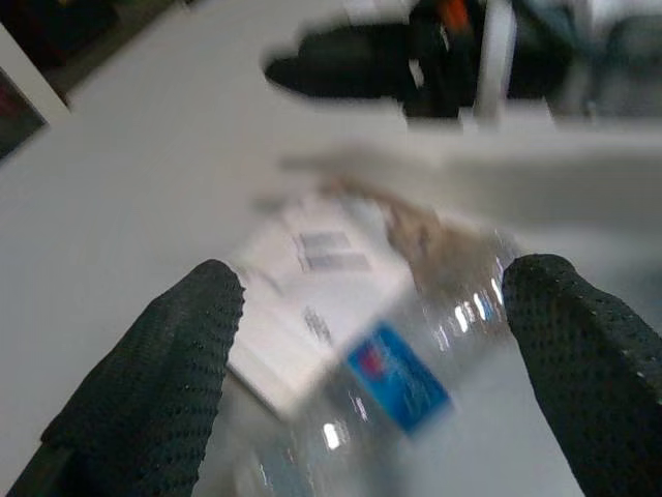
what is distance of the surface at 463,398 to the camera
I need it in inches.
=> Around 8.2 inches
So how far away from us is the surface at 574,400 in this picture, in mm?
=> Around 73 millimetres
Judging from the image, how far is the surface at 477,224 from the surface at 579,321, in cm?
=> Around 20.9 centimetres
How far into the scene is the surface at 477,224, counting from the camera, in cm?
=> Around 27.4 centimetres
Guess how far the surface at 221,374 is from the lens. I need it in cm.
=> Around 8.5 centimetres
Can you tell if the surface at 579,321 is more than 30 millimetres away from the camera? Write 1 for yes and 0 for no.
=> 1
